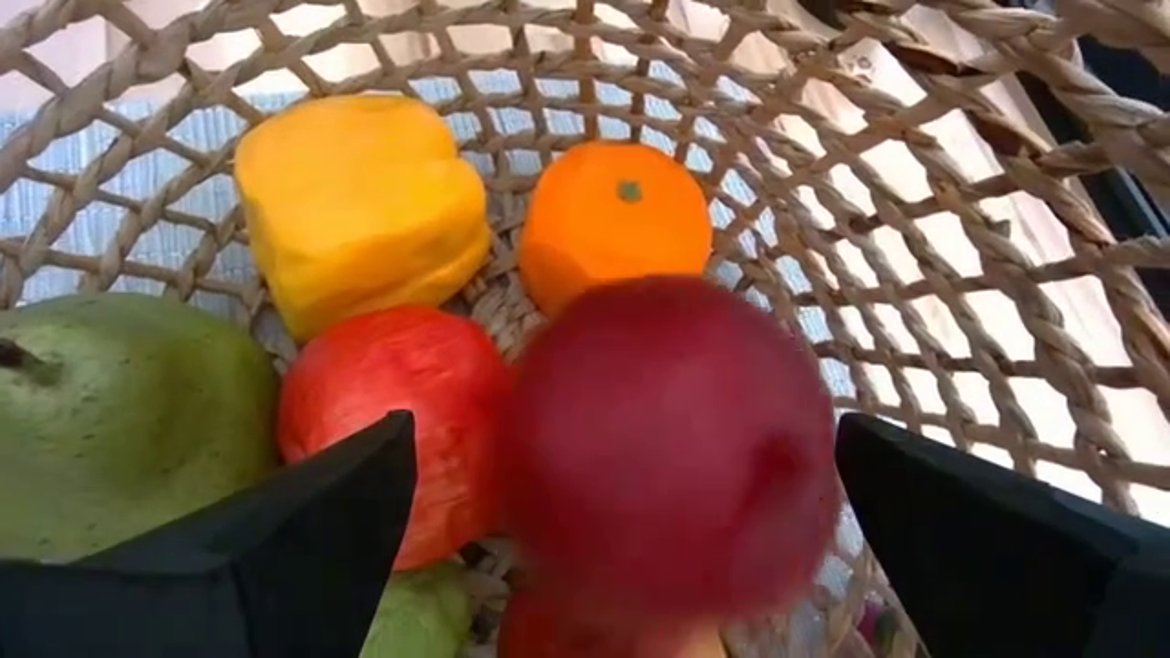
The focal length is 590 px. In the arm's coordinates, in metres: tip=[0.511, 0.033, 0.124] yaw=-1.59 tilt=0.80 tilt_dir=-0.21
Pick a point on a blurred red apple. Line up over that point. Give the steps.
Blurred red apple: pixel (670, 448)
Spot straight below the gripper: (637, 433)
Error right in the picture ≈ 0.006 m
Error up in the picture ≈ -0.003 m
Picture right, in the arm's axes = (cos(yaw), sin(yaw)) = (cos(-1.59), sin(-1.59)) = (-0.019, -1.000)
Picture up, in the arm's axes = (-sin(yaw), cos(yaw)) = (1.000, -0.019)
Move = error right * picture right + error up * picture up = 0.006 * (-0.019, -1.000) + (-0.003) * (1.000, -0.019) = (-0.003, -0.006) m
New position = tip + move = (0.511, 0.033) + (-0.003, -0.006) = (0.508, 0.027) m
Distance to move = sqrt((-0.003)^2 + (-0.006)^2) = 0.007 m
Lined up already (within 0.02 m)? 0.007 < 0.02, so yes
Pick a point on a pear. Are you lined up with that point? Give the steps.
Pear: pixel (110, 430)
Spot straight below the gripper: (637, 433)
Error right in the picture ≈ -0.106 m
Error up in the picture ≈ 0.004 m
Picture right, in the arm's axes = (cos(yaw), sin(yaw)) = (cos(-1.59), sin(-1.59)) = (-0.019, -1.000)
Picture up, in the arm's axes = (-sin(yaw), cos(yaw)) = (1.000, -0.019)
Move = error right * picture right + error up * picture up = -0.106 * (-0.019, -1.000) + 0.004 * (1.000, -0.019) = (0.006, 0.106) m
New position = tip + move = (0.511, 0.033) + (0.006, 0.106) = (0.517, 0.139) m
Distance to move = sqrt(0.006^2 + 0.106^2) = 0.106 m
Lined up (within 0.02 m)? 0.106 >= 0.02, so no
